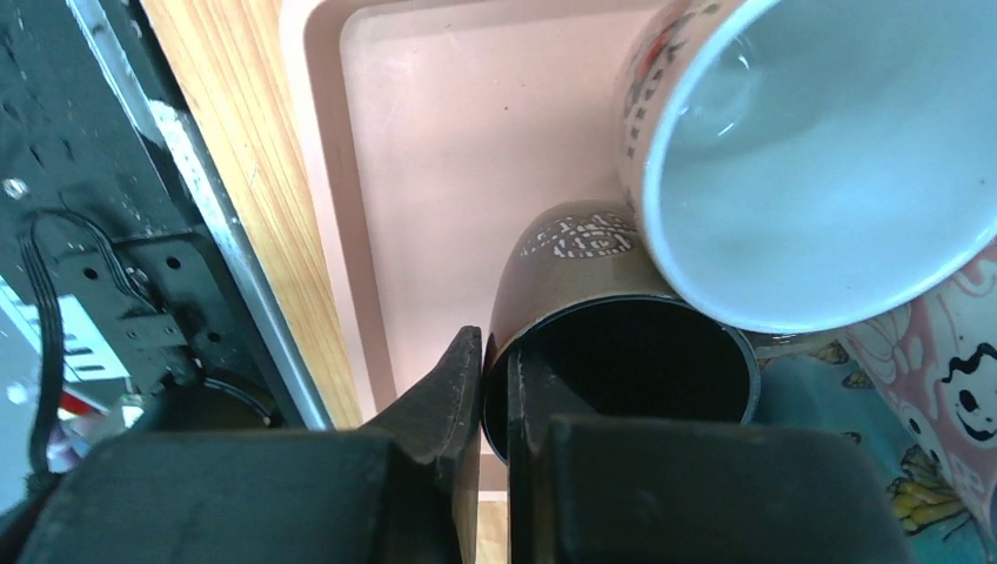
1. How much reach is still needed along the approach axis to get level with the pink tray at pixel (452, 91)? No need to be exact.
7cm
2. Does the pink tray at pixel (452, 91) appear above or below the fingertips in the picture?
above
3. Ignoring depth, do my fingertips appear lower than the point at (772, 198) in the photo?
yes
